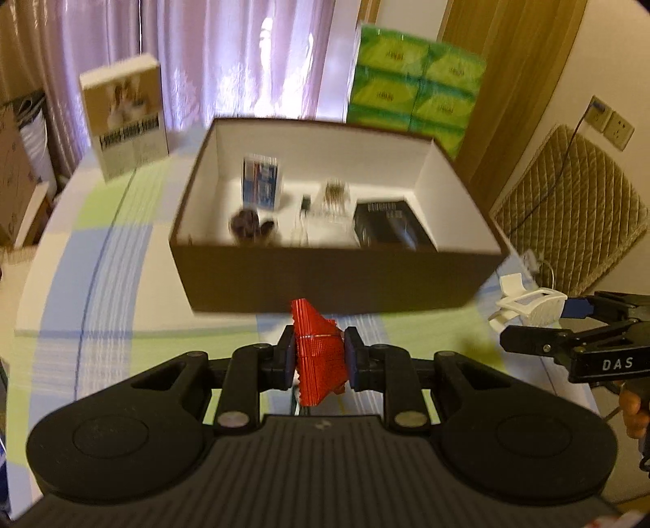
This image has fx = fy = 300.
### Judging by depth only, is the point at (518, 176) nearer to the viewer than the point at (343, 342)?
no

### The point at (94, 222) and the point at (439, 234): distance in inches? Roughly is fine.
21

### Compare the depth of the point at (94, 222) and the point at (507, 208). Which is farther?
point at (507, 208)

### For the point at (230, 51) and the point at (439, 234), whose distance to the camera is larger?
point at (230, 51)

### i need the depth for the point at (225, 234)
Measure in inches. Roughly is fine.
15

### Calculate the distance from the point at (343, 342) to the point at (225, 234). Measure in inches. Roughly is fine.
12

